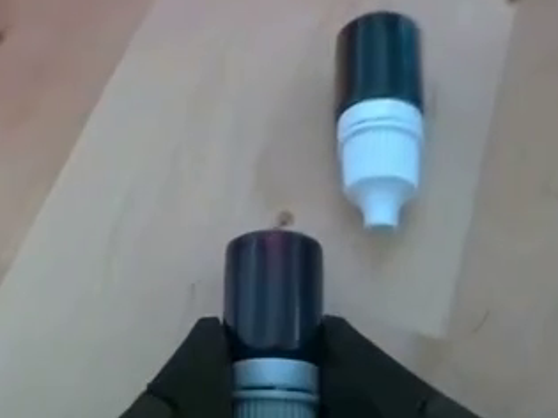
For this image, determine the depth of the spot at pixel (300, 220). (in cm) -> 12.5 cm
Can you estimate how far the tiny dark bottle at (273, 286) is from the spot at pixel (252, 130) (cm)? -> 5.1 cm
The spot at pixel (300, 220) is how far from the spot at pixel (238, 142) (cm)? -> 2.5 cm
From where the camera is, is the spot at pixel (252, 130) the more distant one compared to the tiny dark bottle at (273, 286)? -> yes
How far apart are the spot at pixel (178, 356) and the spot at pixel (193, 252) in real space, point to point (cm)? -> 4.0 cm
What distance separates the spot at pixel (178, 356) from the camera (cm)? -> 8.6 cm
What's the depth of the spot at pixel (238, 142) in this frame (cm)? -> 13.6 cm
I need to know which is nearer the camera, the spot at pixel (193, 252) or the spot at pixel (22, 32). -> the spot at pixel (193, 252)
